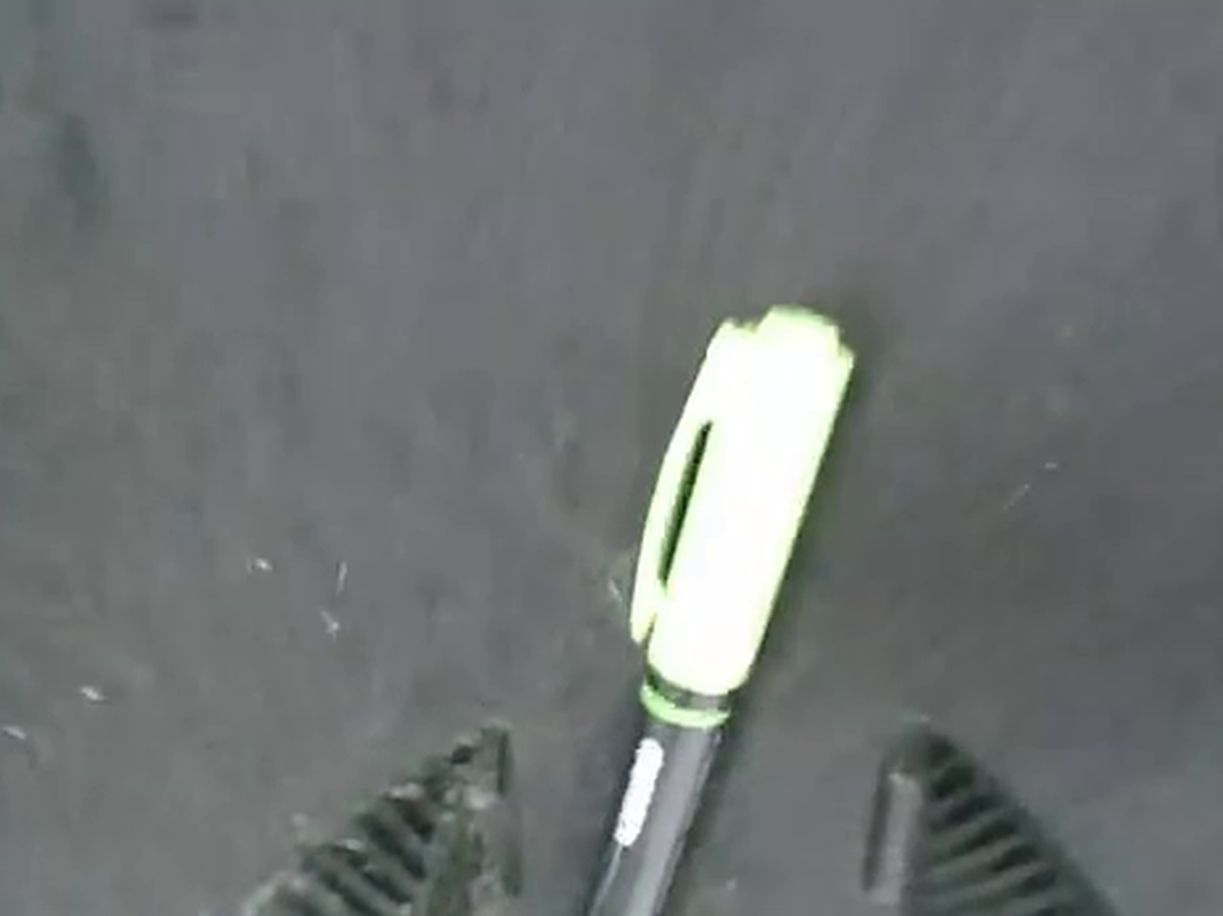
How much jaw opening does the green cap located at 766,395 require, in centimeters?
1.7
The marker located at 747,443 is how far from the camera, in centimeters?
12.3
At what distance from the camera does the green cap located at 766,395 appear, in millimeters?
120
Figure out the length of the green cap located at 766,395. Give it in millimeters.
44
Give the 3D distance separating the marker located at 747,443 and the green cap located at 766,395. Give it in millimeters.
5
